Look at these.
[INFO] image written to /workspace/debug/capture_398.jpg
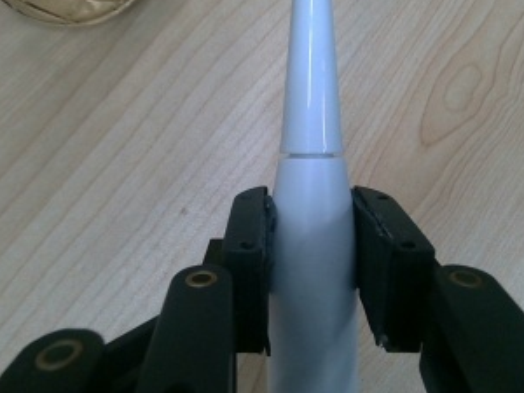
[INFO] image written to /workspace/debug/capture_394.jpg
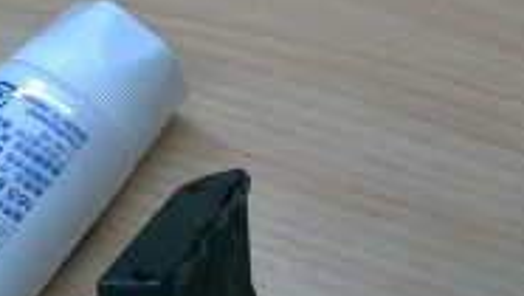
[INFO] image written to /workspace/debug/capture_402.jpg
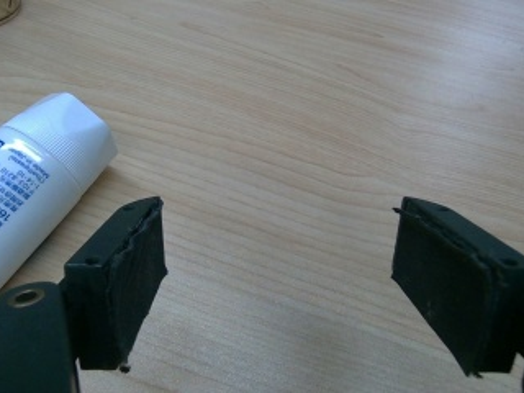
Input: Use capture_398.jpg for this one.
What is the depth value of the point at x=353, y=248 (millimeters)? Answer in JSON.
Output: {"answer_mm": 93}
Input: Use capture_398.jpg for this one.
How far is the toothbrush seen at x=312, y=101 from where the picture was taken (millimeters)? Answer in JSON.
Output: {"answer_mm": 89}
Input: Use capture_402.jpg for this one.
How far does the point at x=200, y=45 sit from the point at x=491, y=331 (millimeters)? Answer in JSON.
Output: {"answer_mm": 231}
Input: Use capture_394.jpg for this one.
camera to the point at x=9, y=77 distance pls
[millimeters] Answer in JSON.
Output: {"answer_mm": 150}
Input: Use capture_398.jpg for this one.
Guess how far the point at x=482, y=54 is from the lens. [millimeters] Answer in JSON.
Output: {"answer_mm": 162}
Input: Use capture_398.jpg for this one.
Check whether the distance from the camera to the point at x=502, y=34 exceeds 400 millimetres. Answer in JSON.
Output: {"answer": false}
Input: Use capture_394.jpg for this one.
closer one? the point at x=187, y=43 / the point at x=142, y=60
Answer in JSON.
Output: {"answer": "point at x=142, y=60"}
